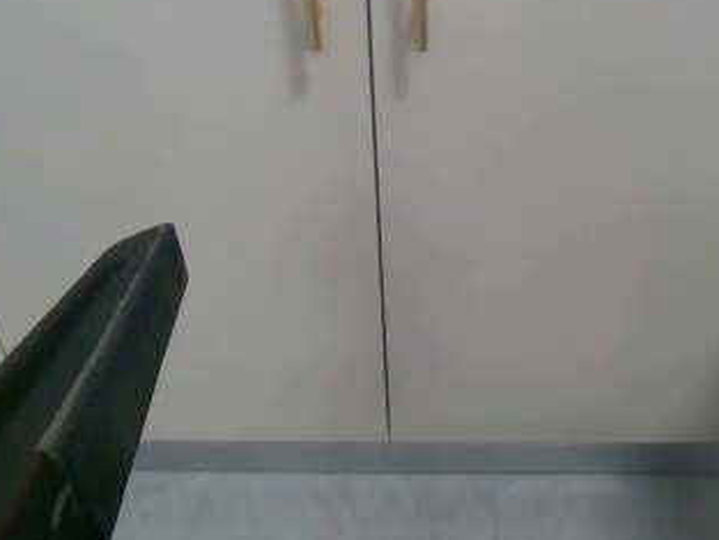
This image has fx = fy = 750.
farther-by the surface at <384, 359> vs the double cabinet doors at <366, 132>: 15.4 cm
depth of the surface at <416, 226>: 69.8 cm
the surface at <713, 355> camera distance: 76.7 cm
